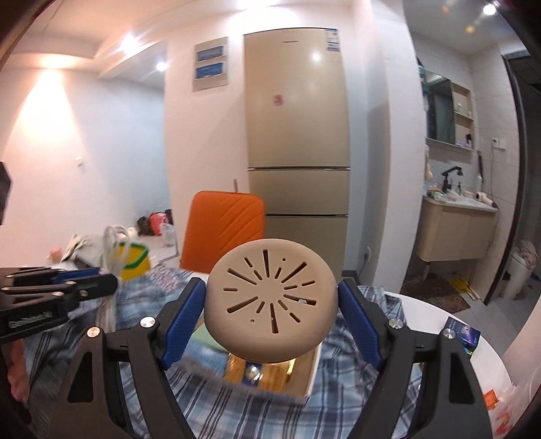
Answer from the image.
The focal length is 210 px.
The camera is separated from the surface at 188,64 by 1322 millimeters.
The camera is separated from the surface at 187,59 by 1306 millimeters.
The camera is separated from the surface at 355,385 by 219 millimeters.
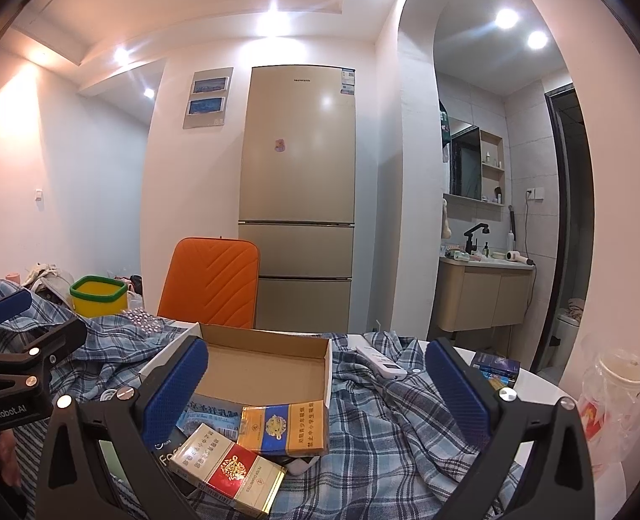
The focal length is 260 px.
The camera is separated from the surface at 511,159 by 1629 millimeters.
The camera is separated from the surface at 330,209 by 1139 millimeters.
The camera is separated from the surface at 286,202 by 1121 millimeters.
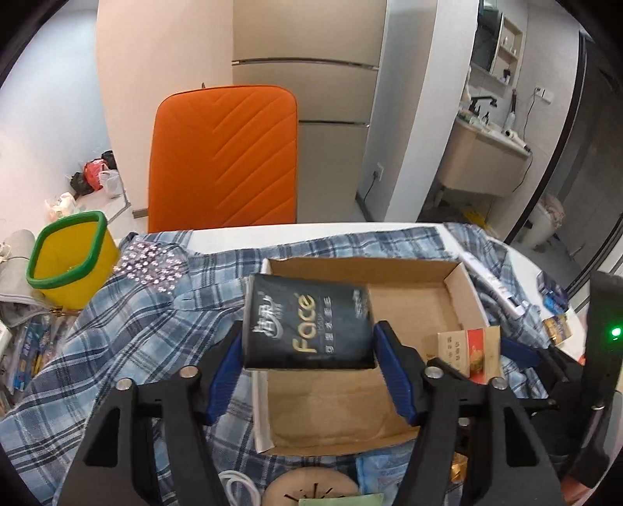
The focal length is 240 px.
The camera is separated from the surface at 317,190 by 1036 millimeters.
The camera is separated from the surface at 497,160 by 1050 millimeters.
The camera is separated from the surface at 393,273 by 271 millimeters.
